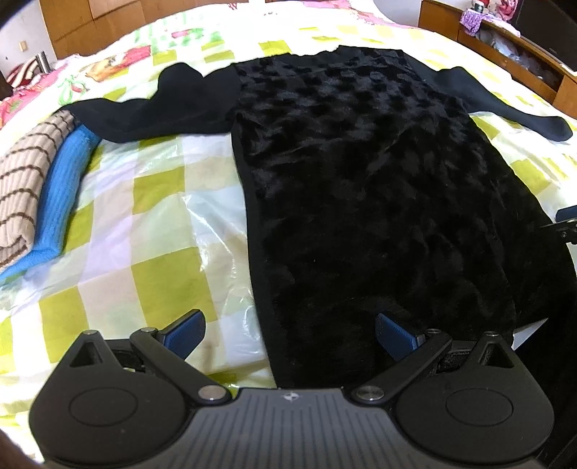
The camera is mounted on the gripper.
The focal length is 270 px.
Depth to pixel [141, 71], please. approximately 0.399 m
Is there a black dress in view? yes
Estimate how far the bed at pixel [152, 224] lies from pixel [195, 216] in the physical scene. Not visible? Then just say NOT_FOUND. approximately 0.038 m
